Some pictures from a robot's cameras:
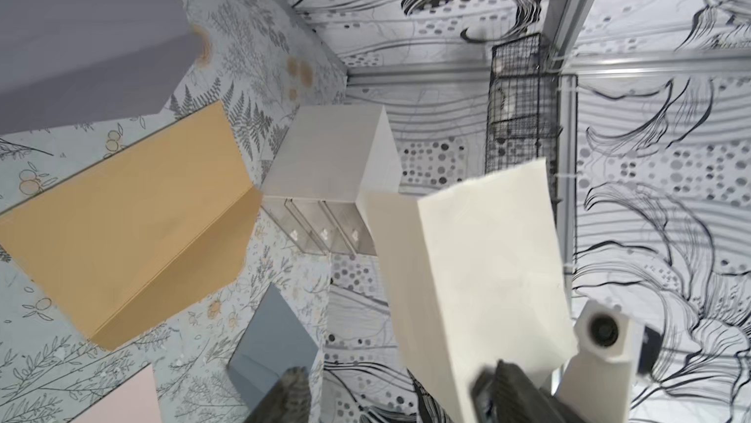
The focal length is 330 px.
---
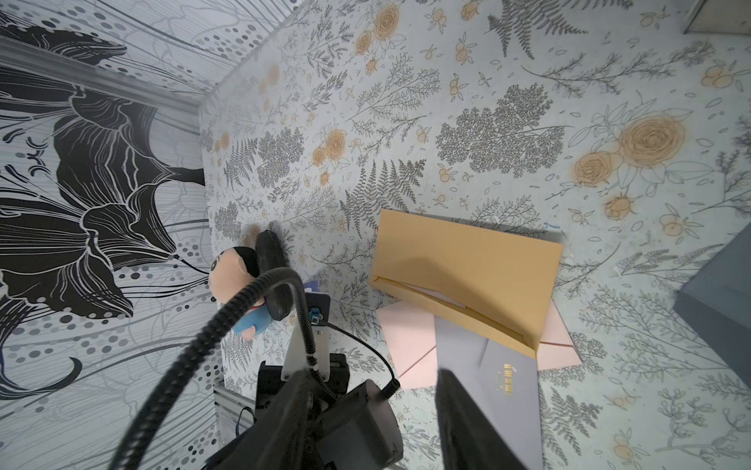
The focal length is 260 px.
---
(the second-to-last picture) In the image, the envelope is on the left.
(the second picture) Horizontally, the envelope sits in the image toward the right.
